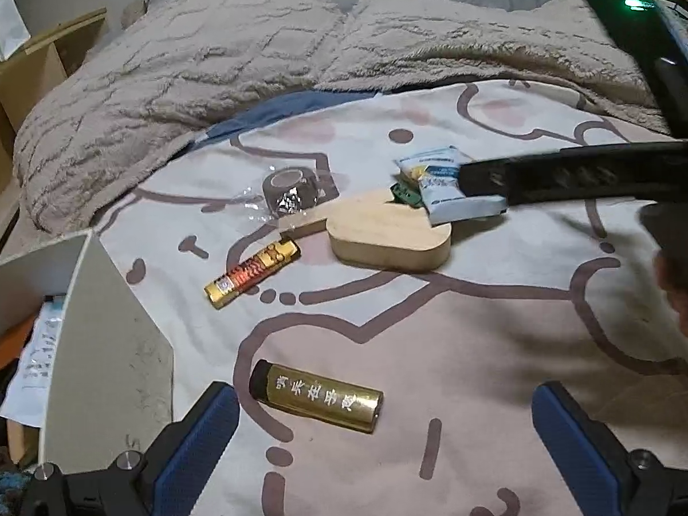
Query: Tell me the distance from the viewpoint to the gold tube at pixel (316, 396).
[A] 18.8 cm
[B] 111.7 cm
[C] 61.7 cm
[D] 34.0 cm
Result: [A] 18.8 cm
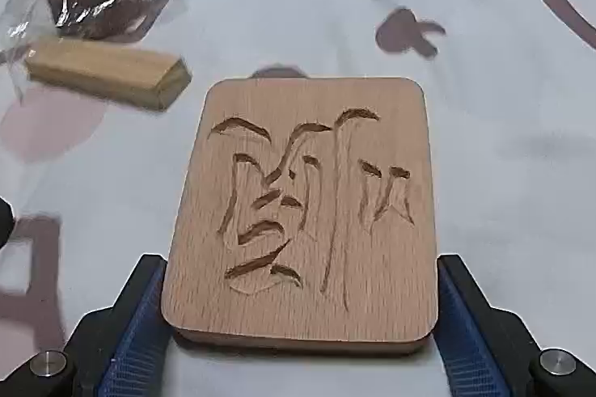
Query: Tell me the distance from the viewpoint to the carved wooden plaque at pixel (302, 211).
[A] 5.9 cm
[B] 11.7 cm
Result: [B] 11.7 cm
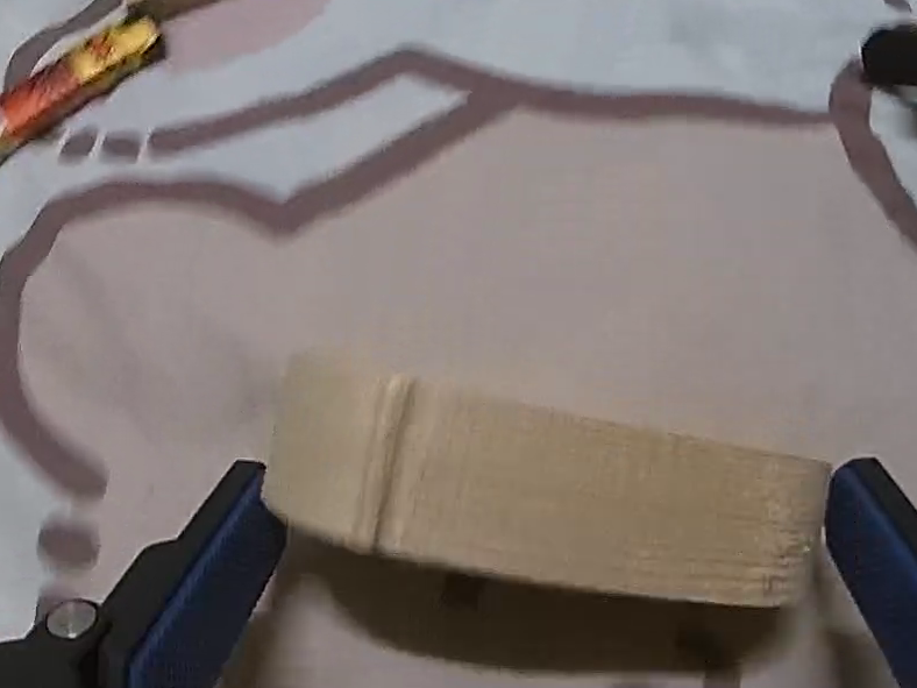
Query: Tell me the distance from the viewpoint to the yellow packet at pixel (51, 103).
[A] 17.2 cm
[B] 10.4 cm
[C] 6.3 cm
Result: [A] 17.2 cm
